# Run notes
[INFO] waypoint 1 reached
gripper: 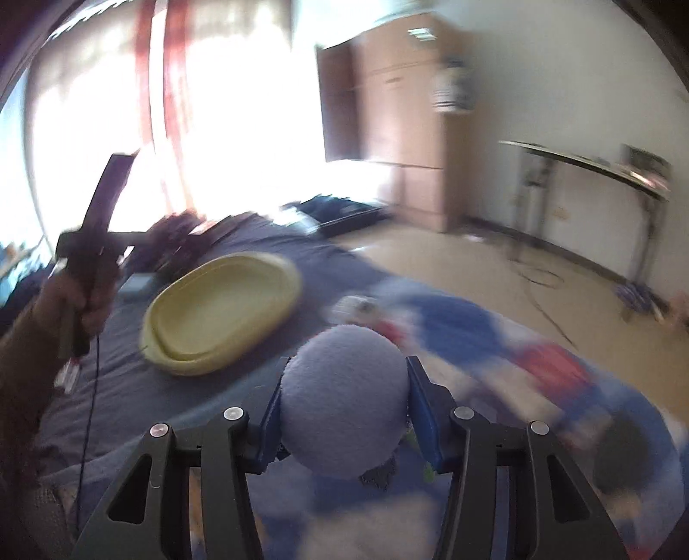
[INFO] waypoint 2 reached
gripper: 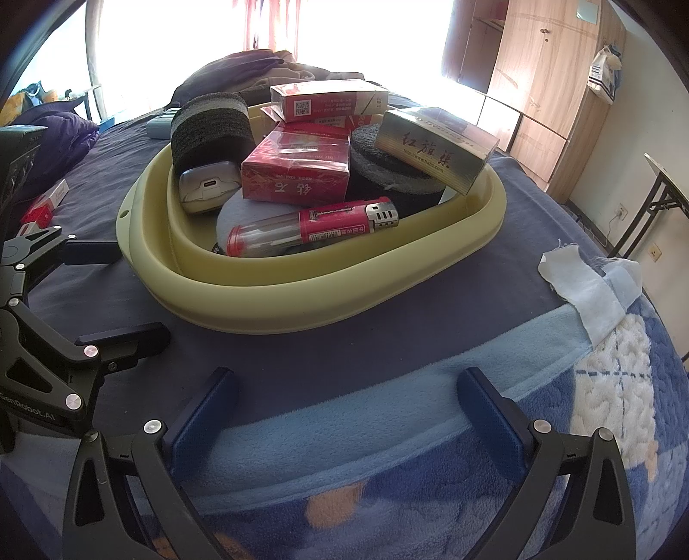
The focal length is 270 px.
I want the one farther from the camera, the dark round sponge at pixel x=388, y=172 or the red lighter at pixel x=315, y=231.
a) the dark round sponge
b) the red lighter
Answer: a
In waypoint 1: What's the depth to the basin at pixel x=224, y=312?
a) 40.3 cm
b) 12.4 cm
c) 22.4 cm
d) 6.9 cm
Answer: a
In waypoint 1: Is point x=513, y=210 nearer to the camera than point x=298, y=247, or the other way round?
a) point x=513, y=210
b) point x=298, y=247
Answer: b
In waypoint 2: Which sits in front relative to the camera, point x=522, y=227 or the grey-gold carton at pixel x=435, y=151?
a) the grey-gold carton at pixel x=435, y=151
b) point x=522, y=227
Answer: a
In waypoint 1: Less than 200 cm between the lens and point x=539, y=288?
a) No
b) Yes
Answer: b
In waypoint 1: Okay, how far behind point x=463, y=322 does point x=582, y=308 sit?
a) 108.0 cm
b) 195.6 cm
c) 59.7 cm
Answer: c
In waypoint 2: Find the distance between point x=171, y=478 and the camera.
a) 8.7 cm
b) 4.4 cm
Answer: b
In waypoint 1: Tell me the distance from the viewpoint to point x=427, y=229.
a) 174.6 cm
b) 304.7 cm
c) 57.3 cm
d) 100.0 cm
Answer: a
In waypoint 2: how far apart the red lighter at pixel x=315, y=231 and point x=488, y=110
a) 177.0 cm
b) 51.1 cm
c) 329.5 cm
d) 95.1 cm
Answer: a
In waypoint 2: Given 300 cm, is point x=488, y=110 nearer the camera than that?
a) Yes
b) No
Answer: a
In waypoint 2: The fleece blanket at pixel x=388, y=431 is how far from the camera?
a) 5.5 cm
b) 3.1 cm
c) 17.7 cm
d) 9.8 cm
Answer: d
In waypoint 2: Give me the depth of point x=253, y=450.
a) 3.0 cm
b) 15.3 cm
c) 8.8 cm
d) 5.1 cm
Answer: c
